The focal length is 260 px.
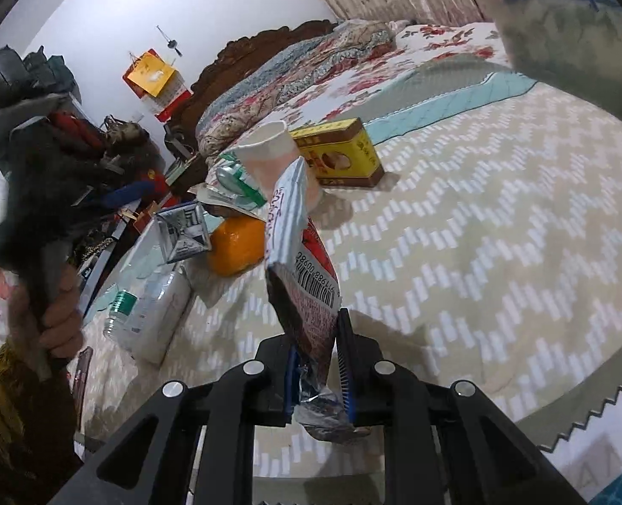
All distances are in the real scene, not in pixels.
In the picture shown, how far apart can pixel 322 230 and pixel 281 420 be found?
0.160 meters

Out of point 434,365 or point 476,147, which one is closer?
point 434,365

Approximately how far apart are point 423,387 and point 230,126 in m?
1.424

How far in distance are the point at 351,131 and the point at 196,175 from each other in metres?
1.879

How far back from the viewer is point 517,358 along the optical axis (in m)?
0.079

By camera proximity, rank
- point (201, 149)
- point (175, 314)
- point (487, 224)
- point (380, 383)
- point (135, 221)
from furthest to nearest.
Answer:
point (135, 221)
point (201, 149)
point (175, 314)
point (487, 224)
point (380, 383)

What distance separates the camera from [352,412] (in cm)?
6.0

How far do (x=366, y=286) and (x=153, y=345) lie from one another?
199 millimetres

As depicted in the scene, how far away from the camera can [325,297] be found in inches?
3.80

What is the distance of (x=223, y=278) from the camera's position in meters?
0.237

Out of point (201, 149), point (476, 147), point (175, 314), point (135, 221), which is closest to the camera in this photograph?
point (476, 147)

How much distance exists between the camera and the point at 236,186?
1.049 ft

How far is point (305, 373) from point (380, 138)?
0.262 meters

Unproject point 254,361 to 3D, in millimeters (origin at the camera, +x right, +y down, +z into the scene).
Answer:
(-18, 35, 78)

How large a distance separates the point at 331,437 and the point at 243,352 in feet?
0.311

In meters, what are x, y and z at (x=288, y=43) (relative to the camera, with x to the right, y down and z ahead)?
(-0.200, -1.755, 1.685)

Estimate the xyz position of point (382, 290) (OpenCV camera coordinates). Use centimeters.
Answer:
(4.0, 2.1, 14.2)

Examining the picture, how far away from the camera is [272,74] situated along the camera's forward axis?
5.108 ft

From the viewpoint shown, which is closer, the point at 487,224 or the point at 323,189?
the point at 487,224

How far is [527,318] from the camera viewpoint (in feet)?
0.284

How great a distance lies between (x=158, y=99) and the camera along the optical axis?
66.68 inches

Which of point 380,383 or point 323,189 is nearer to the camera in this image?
point 380,383

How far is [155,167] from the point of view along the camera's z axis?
1938 mm
